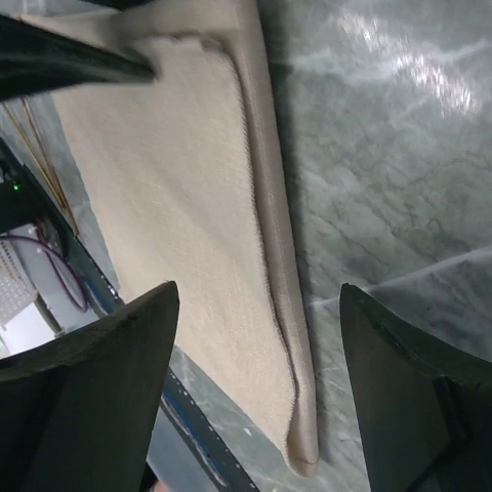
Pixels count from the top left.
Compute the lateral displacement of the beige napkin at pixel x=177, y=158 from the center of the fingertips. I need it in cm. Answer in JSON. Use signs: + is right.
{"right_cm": -4.1}
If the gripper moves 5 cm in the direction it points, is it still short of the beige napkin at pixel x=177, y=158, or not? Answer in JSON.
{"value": true}
